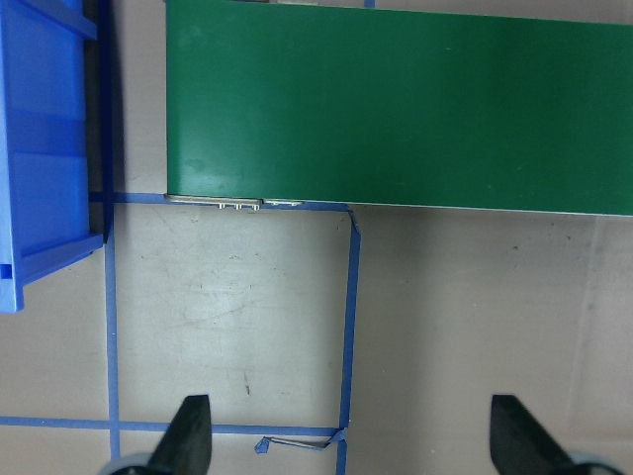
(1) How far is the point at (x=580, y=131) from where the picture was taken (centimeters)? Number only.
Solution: 37.3
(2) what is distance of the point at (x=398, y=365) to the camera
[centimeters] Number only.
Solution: 47.4
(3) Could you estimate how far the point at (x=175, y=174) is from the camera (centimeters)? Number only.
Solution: 37.0
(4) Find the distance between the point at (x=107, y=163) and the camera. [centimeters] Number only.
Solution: 43.5
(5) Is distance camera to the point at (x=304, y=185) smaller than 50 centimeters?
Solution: yes
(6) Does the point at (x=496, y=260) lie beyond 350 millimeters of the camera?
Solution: yes
